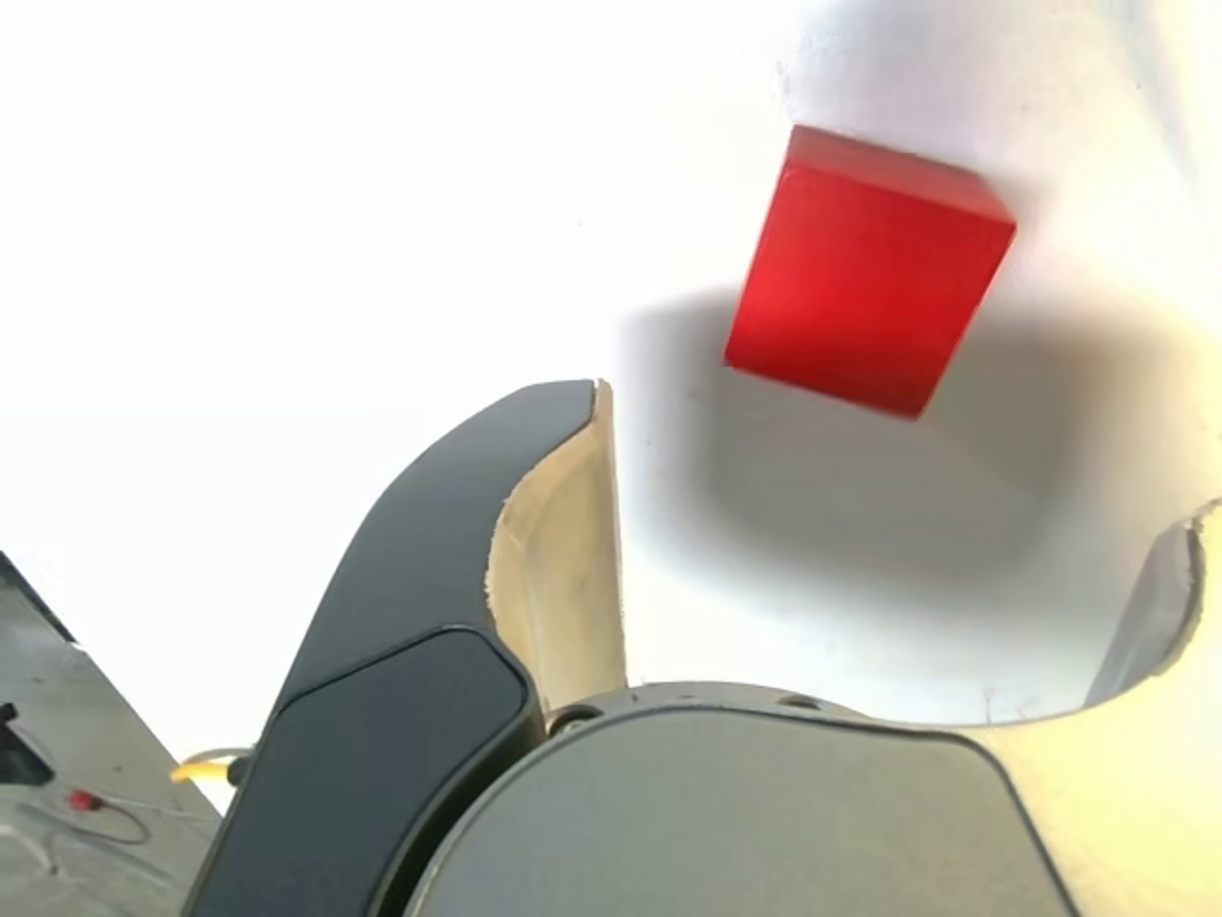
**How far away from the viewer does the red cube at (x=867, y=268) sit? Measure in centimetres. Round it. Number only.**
13

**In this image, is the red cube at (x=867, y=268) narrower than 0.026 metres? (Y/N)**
N.

